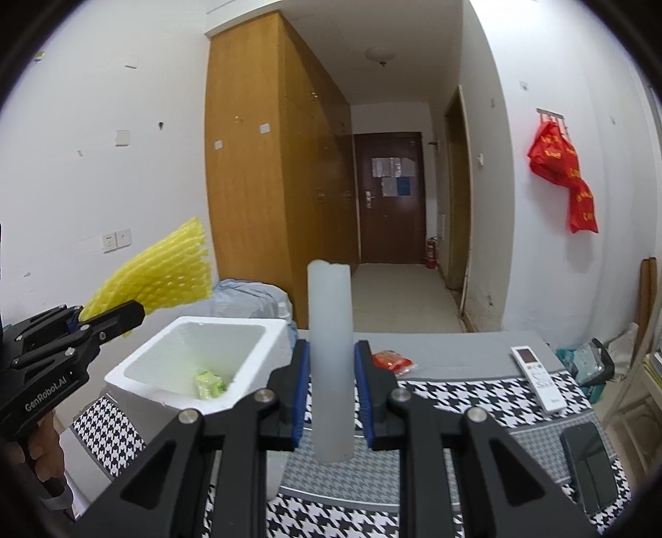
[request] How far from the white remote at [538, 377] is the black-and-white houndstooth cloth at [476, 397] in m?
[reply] 0.13 m
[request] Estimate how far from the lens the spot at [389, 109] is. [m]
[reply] 3.13 m
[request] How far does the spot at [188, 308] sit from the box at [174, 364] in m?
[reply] 1.24 m
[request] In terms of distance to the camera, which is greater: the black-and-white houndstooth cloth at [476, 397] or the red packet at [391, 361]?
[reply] the red packet
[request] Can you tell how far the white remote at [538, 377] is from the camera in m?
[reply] 0.31 m
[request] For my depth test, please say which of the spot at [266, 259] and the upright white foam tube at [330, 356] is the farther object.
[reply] the spot at [266, 259]
